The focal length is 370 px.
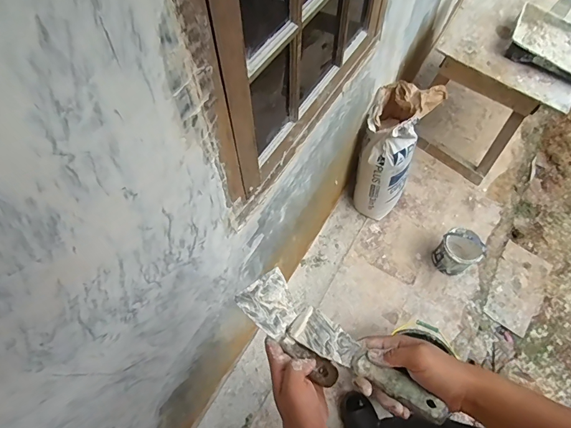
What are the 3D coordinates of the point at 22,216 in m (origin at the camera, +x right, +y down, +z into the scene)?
(-0.222, 0.002, 0.328)

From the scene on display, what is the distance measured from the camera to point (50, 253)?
0.374 m

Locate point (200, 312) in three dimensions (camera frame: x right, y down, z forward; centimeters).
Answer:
(-18.0, 21.0, 80.6)

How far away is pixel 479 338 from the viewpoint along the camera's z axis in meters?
1.545

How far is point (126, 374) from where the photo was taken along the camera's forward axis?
644 mm

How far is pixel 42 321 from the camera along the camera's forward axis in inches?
16.17

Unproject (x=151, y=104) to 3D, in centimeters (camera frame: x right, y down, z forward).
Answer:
(-14.1, -11.5, 40.0)

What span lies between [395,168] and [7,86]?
1269 mm

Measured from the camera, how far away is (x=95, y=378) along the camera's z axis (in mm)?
560

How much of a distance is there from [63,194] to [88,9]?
0.162 m

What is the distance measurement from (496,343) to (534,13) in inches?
55.67

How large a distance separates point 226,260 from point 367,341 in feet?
1.420

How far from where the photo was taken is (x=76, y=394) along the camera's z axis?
21.05 inches

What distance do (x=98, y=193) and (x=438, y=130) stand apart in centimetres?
186.8

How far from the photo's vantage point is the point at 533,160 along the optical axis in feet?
6.362

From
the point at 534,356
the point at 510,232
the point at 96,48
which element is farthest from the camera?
the point at 510,232

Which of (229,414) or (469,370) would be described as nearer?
(469,370)

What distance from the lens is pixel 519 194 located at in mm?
1827

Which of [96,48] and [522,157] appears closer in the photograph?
[96,48]

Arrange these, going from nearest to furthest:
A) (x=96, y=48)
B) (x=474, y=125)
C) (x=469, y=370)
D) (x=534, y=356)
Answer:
(x=96, y=48) < (x=469, y=370) < (x=534, y=356) < (x=474, y=125)

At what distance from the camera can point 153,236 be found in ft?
1.714

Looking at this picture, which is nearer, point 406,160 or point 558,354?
point 406,160

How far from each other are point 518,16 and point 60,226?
186.1 centimetres
